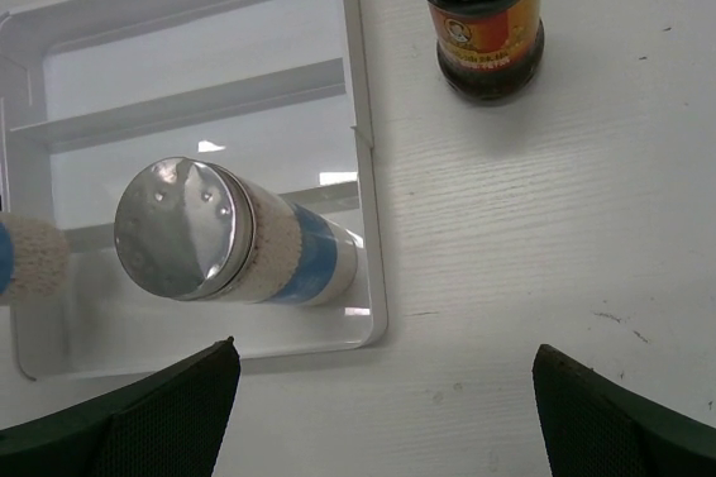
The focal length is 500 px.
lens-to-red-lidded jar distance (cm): 25
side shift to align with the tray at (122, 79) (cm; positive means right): -21
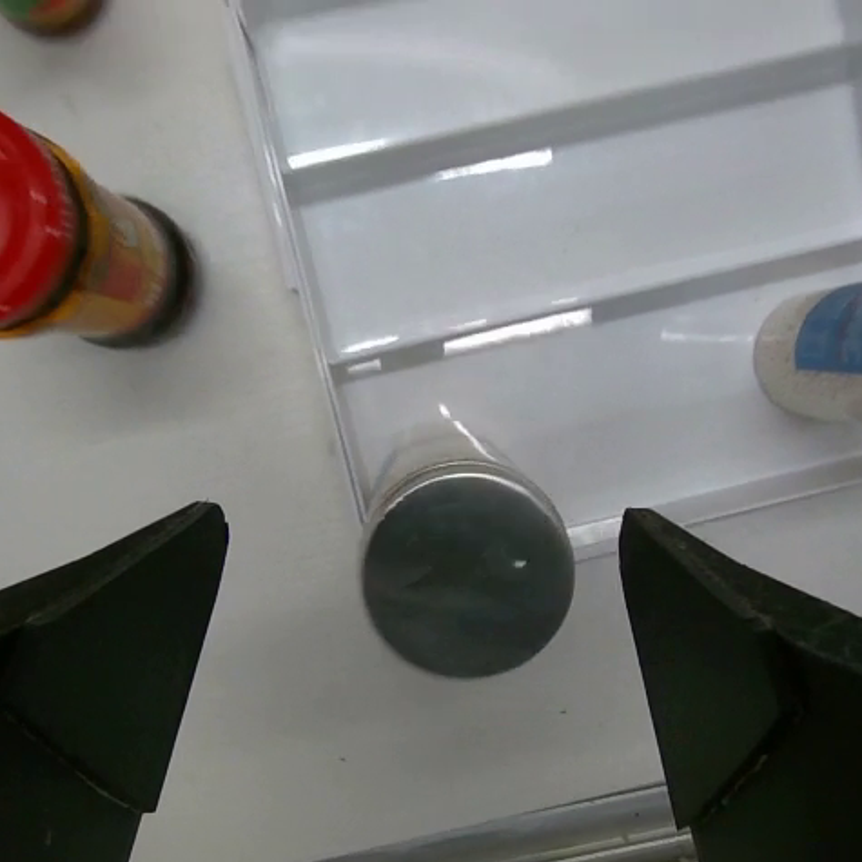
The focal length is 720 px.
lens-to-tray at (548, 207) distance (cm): 32
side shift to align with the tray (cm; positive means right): +5
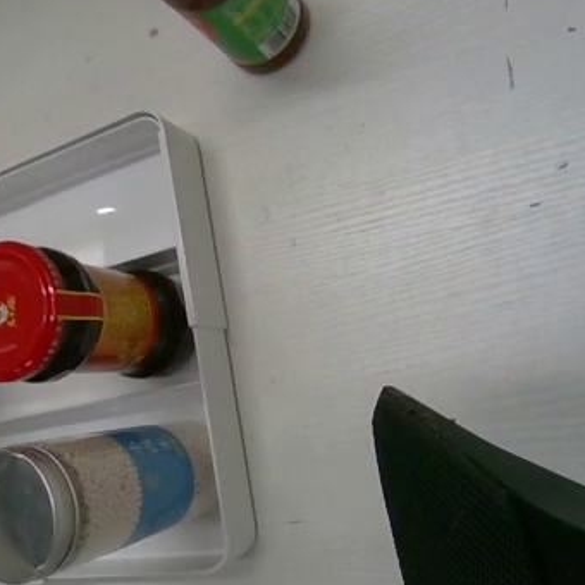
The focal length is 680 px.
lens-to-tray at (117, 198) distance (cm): 45
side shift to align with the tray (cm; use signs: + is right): -5
